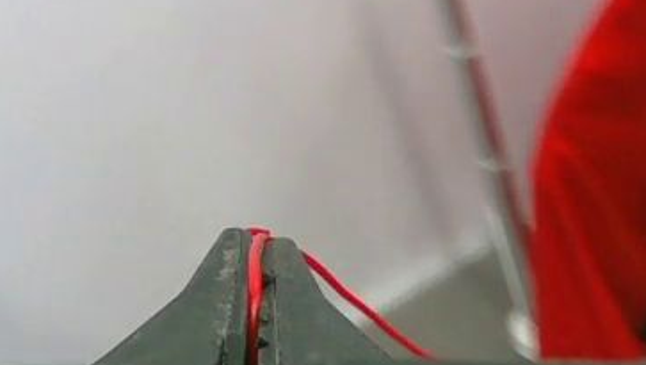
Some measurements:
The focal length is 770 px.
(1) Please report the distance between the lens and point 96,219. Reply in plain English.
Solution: About 74.9 cm from the camera.
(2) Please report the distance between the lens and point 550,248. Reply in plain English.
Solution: About 54.4 cm from the camera.
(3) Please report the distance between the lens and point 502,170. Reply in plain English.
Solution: About 65.5 cm from the camera.
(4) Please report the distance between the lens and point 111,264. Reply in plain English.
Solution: About 78.0 cm from the camera.
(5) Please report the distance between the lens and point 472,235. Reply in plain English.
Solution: About 96.4 cm from the camera.
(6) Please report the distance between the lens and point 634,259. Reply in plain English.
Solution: About 65.8 cm from the camera.
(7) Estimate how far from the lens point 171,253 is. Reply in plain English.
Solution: The camera is 80.3 cm from point 171,253.
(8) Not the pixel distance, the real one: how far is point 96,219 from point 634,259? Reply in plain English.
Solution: 49.0 cm
